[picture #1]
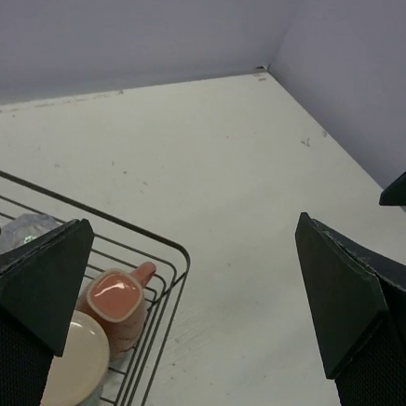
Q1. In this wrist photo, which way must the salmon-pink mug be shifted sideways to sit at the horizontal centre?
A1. right

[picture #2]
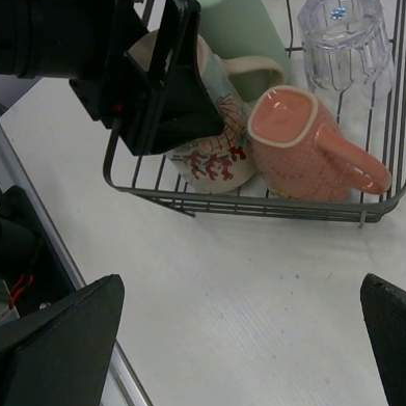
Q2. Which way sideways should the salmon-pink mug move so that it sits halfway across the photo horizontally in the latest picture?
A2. left

